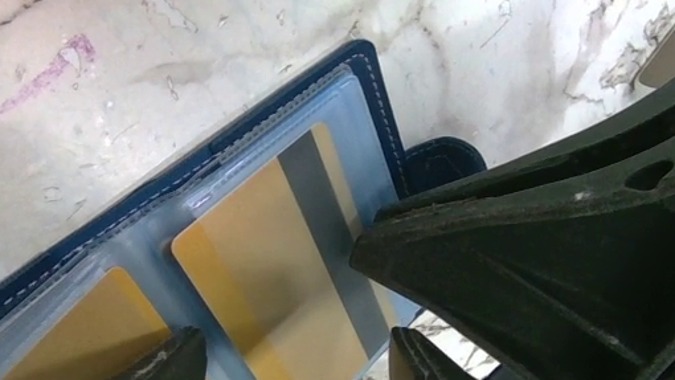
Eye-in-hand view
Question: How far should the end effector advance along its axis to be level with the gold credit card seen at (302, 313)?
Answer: Around 1.7 centimetres forward.

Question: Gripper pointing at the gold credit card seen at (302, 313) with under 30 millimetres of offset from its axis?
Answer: yes

